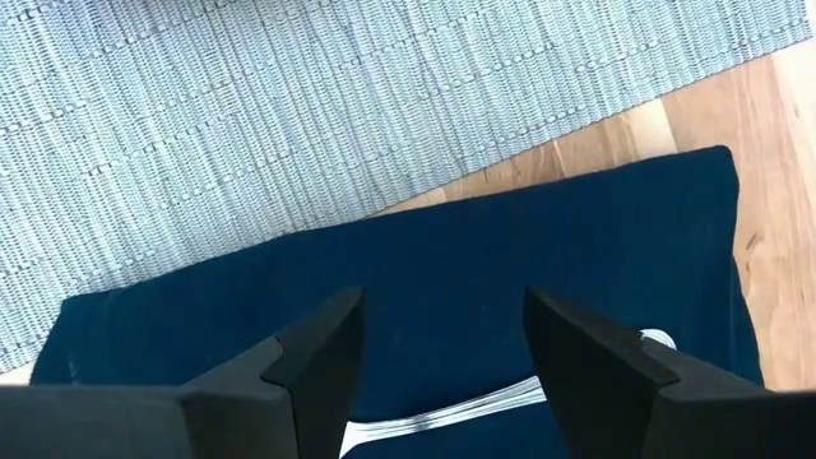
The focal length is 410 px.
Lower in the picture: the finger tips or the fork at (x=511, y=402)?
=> the fork at (x=511, y=402)
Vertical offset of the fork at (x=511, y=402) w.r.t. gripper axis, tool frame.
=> down 5.4 centimeters
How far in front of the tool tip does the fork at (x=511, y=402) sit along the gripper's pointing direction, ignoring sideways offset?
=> approx. 2.4 centimeters
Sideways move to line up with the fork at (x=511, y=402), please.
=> right 2.7 centimeters
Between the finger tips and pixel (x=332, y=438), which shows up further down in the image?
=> pixel (x=332, y=438)
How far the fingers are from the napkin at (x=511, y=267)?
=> approx. 4.7 centimeters
